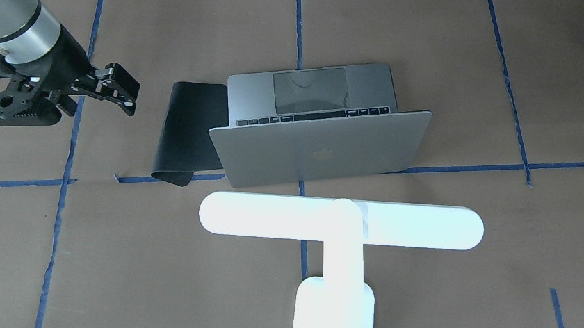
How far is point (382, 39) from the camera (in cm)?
95.9
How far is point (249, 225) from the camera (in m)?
0.46
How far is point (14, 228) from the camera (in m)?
0.78
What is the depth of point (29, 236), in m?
0.78
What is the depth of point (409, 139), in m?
0.71
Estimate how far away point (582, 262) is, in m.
0.79
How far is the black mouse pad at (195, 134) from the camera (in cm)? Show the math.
Opposite edges: (182, 187), (208, 82)
Physical size ≈ 19.8 cm
Apparent size = √((208 − 182)² + (187 − 82)²) = 108 px
Focal length ≈ 480 px
Distance from the camera = focal length × physical size / apparent size = 480 × 19.8 / 108 = 88.0 cm
